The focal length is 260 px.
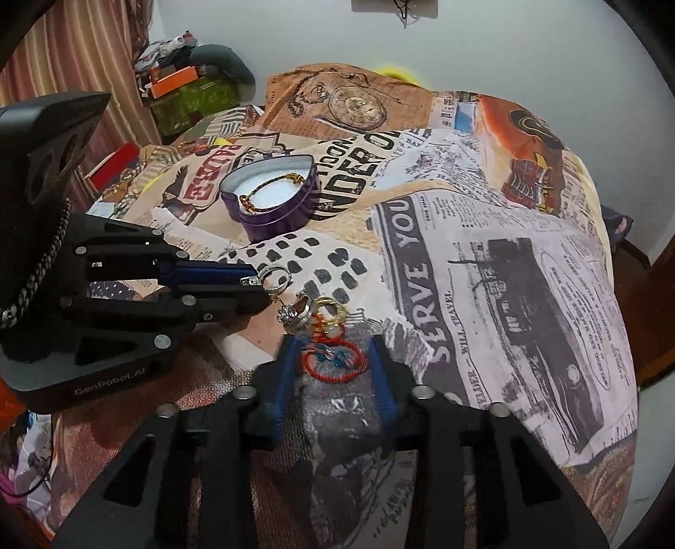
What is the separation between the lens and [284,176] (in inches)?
9.76

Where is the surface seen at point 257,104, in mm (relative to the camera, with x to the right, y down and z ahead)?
(-485, -1180, 1426)

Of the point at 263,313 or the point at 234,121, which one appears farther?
the point at 234,121

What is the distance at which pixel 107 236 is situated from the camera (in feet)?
0.348

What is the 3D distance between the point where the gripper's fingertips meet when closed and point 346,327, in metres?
0.014

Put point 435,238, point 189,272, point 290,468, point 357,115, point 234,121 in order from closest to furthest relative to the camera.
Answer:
point 290,468 < point 189,272 < point 435,238 < point 357,115 < point 234,121

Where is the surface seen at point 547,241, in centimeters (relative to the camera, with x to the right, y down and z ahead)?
(20.6, -3.6, 17.9)

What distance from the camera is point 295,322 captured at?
5.26 inches

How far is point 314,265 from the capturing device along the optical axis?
15.6cm

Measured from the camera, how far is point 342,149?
0.971 ft

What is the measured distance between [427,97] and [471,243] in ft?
1.995

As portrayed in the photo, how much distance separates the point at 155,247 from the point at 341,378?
0.122 meters

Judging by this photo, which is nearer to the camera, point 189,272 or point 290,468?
point 290,468

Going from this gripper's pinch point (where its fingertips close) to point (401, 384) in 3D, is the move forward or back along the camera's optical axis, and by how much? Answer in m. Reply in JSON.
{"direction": "back", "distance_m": 0.045}

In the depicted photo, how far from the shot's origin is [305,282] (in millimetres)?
151

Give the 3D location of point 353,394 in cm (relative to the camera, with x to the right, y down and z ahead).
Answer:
(1.1, 5.0, 10.6)

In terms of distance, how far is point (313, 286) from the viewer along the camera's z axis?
0.149 m

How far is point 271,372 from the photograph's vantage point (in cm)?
9.1

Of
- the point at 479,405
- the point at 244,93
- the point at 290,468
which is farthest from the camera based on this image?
the point at 244,93

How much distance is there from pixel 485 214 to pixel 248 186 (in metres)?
0.228

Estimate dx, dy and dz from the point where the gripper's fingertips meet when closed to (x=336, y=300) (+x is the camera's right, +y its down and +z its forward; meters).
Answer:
(0.003, -0.025, 0.014)

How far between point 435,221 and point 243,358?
156 millimetres

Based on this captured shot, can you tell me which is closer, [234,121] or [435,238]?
[435,238]

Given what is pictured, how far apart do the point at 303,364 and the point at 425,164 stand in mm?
247

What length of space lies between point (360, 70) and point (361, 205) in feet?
1.881

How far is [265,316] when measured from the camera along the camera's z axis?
13.7cm

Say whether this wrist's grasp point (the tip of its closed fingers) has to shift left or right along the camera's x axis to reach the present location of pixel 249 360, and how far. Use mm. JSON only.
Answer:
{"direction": "left", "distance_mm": 40}
